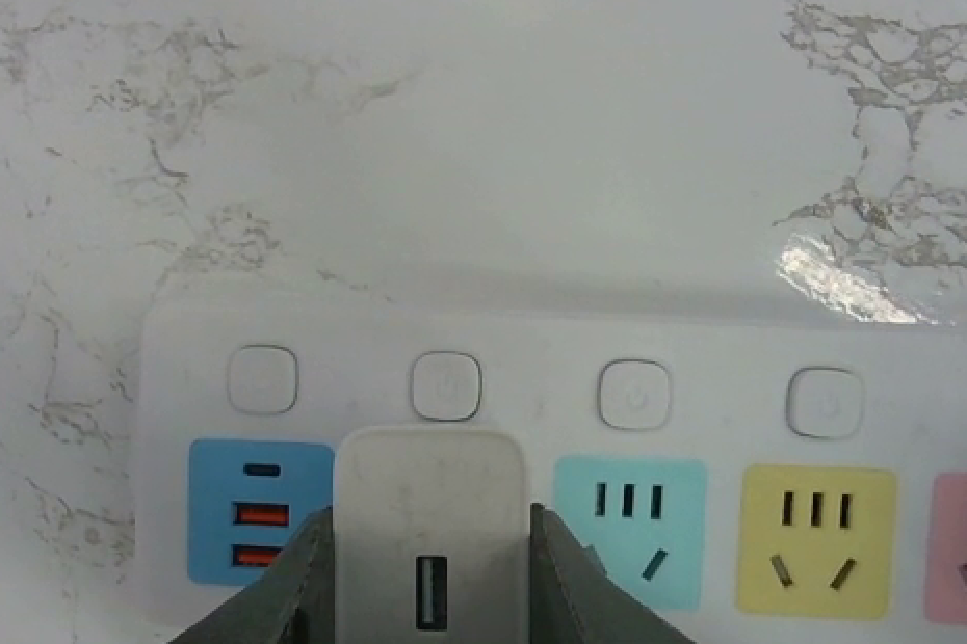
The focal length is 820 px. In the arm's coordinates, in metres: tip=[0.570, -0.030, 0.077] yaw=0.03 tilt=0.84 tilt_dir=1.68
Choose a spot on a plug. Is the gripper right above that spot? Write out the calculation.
Plug: pixel (431, 514)
Where the gripper would land: (441, 529)
Error right in the picture ≈ 0.000 m
Error up in the picture ≈ 0.006 m
Picture right, in the arm's axes = (cos(yaw), sin(yaw)) = (cos(0.03), sin(0.03)) = (1.000, 0.030)
Picture up, in the arm's axes = (-sin(yaw), cos(yaw)) = (-0.030, 1.000)
Move = error right × picture right + error up × picture up = 0.000 × (1.000, 0.030) + 0.006 × (-0.030, 1.000) = (0.000, 0.006) m
New position = tip + move = (0.570, -0.030) + (0.000, 0.006) = (0.570, -0.024) m
Distance to move = √(0.000² + 0.006²) = 0.006 m
Lined up (within 0.02 m)? 0.006 < 0.02, so yes
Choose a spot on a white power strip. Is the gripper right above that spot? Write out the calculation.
White power strip: pixel (839, 597)
Where the gripper would land: (441, 529)
Error right in the picture ≈ 0.086 m
Error up in the picture ≈ -0.023 m
Picture right, in the arm's axes = (cos(yaw), sin(yaw)) = (cos(0.03), sin(0.03)) = (1.000, 0.030)
Picture up, in the arm's axes = (-sin(yaw), cos(yaw)) = (-0.030, 1.000)
Move = error right × picture right + error up × picture up = 0.086 × (1.000, 0.030) + (-0.023) × (-0.030, 1.000) = (0.087, -0.020) m
New position = tip + move = (0.570, -0.030) + (0.087, -0.020) = (0.657, -0.050) m
Distance to move = √(0.087² + (-0.020)²) = 0.089 m
Lined up (within 0.02 m)? 0.089 ≥ 0.02, so no
